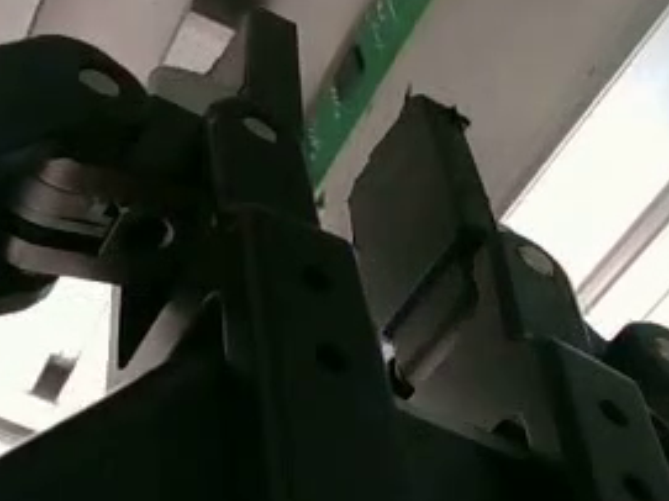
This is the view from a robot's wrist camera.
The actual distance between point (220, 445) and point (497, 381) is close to 0.039 m.
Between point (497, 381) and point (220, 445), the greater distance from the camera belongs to point (497, 381).
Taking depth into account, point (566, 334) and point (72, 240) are 0.058 m apart.
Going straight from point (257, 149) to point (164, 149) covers 0.011 m.
